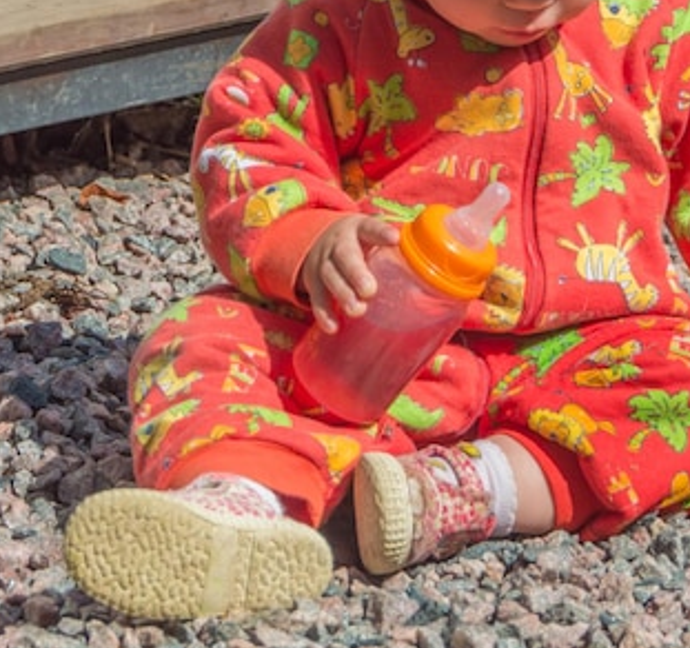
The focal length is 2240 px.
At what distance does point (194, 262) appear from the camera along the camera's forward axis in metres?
3.27

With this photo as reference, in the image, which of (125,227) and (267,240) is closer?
(267,240)

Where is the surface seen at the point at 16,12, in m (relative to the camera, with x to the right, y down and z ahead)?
(-0.48, -0.46, 3.27)

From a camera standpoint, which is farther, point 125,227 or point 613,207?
point 125,227

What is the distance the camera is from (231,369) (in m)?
2.39

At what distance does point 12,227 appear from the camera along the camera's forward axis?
3360 millimetres

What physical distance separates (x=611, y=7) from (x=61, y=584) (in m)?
0.87

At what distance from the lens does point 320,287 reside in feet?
7.52

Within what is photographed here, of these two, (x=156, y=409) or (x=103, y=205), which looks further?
(x=103, y=205)

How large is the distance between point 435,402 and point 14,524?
48cm

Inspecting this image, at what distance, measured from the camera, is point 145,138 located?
12.2 ft

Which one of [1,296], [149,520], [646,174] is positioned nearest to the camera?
[149,520]

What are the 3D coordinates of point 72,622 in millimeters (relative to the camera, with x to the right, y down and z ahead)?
(-271, 296, 2246)

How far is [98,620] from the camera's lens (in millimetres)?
2243

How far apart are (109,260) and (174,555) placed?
1.19 m

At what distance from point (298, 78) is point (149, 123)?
1339 mm

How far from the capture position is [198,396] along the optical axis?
2363 mm

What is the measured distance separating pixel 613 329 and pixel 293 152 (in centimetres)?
41

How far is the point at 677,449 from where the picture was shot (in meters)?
2.43

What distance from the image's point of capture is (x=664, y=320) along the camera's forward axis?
99.3 inches

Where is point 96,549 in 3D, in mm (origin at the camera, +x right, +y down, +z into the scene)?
(-233, 211, 2123)

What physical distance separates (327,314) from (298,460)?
0.16 meters

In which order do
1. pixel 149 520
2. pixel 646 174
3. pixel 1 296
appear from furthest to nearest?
pixel 1 296 > pixel 646 174 > pixel 149 520
